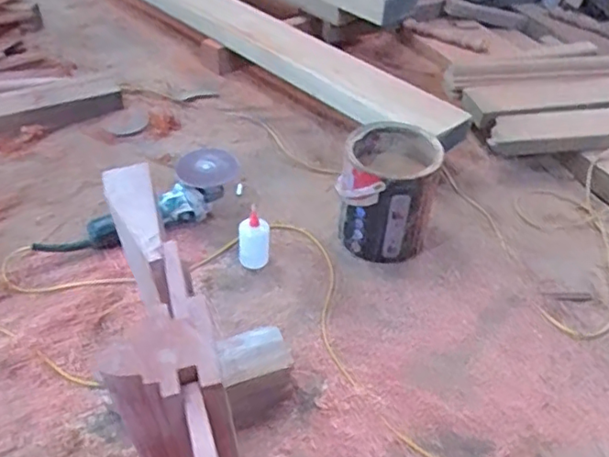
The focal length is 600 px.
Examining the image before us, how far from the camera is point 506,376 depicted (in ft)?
3.10

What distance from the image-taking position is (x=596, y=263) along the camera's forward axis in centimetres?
115.0

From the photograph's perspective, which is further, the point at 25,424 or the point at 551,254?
the point at 551,254

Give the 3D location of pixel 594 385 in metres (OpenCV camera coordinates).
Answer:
(0.456, 0.247, 0.942)

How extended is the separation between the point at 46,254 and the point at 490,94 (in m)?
1.07

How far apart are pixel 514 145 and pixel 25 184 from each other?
108.1 centimetres

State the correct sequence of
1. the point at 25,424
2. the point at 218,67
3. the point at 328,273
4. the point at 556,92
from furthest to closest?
the point at 218,67, the point at 556,92, the point at 328,273, the point at 25,424

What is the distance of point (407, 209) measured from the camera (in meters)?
1.05

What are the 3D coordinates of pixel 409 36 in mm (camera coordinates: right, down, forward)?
(339, -620, 1932)

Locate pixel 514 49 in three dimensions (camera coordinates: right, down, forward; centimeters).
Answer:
(61.0, -52.0, 173.7)

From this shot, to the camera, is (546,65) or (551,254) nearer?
(551,254)

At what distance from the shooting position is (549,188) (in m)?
1.32

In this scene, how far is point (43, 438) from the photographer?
0.84m

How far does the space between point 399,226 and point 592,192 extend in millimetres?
495

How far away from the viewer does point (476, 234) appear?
1.21 meters

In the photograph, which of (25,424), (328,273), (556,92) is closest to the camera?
(25,424)

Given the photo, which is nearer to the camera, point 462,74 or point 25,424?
point 25,424

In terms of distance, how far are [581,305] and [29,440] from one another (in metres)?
0.92

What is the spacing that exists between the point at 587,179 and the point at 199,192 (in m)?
0.84

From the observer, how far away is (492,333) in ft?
3.31

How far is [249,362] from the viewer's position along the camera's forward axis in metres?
0.85

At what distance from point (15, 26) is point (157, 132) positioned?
0.50 meters

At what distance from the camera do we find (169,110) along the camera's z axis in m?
1.56
